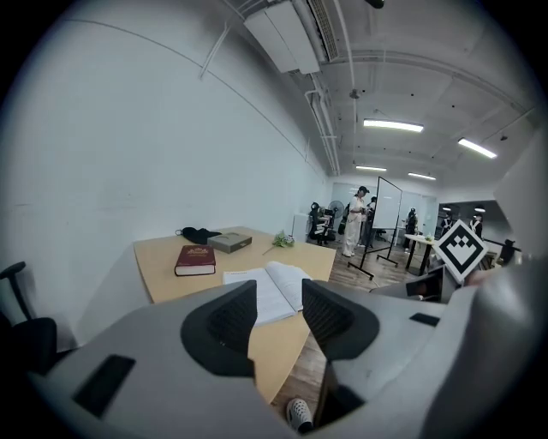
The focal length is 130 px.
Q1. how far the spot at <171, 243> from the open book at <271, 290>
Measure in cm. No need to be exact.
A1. 69 centimeters

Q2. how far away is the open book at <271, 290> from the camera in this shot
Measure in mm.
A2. 410 millimeters

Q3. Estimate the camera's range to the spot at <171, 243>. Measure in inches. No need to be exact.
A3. 26 inches

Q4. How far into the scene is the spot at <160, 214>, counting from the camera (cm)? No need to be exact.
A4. 71 centimeters

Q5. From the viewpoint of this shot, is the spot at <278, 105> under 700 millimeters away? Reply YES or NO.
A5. NO

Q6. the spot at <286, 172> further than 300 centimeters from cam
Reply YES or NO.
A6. NO

